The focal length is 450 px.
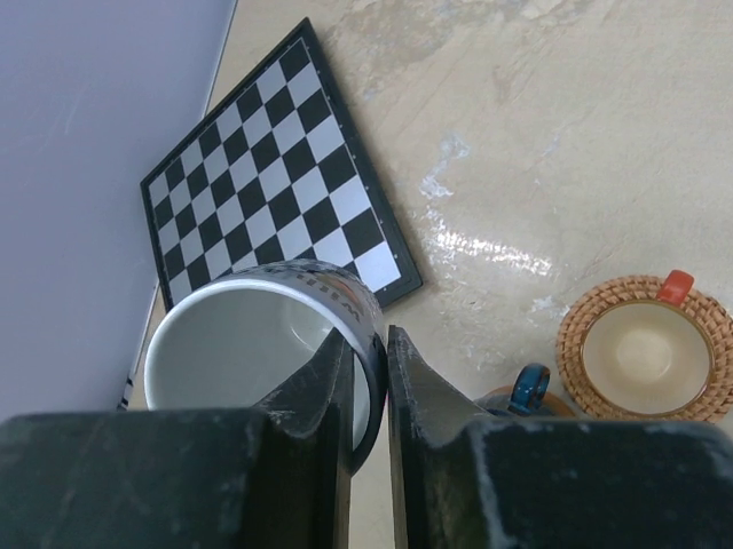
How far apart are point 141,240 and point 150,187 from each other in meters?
0.08

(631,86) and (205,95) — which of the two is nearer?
(631,86)

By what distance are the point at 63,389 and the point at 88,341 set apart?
69mm

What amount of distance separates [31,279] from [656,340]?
24.82 inches

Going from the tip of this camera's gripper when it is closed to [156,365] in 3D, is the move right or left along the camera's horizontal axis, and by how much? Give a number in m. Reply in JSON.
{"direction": "left", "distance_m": 0.061}

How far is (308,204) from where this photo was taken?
43.5 centimetres

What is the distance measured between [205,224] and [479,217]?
316 millimetres

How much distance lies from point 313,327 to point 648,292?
234 mm

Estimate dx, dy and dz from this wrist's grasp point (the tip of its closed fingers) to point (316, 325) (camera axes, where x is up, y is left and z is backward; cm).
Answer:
(0.1, 2.2, -2.9)

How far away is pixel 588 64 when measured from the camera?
33.4 cm

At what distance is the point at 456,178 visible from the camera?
1.249 ft

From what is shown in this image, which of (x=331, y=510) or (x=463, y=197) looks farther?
(x=463, y=197)

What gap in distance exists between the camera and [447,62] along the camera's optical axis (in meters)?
0.40

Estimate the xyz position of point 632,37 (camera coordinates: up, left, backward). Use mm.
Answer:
(176, -185, -320)

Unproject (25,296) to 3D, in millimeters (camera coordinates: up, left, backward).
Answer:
(-18, 411, -523)

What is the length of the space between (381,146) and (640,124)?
0.696 ft

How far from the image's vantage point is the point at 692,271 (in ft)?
0.94

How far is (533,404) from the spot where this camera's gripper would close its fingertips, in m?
0.17

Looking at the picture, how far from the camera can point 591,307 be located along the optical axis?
0.31 m

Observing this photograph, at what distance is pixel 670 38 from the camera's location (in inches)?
12.09

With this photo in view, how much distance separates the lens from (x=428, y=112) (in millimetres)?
401

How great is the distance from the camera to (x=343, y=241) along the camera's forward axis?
0.41m

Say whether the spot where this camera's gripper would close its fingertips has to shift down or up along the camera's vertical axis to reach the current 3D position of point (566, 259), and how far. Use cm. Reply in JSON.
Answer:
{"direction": "up", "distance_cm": 3.4}

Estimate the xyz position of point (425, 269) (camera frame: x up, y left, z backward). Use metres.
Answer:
(0.010, -0.043, -0.387)

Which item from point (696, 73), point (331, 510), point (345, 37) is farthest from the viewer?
point (345, 37)

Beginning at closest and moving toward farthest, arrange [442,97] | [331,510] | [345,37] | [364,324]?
[331,510], [364,324], [442,97], [345,37]
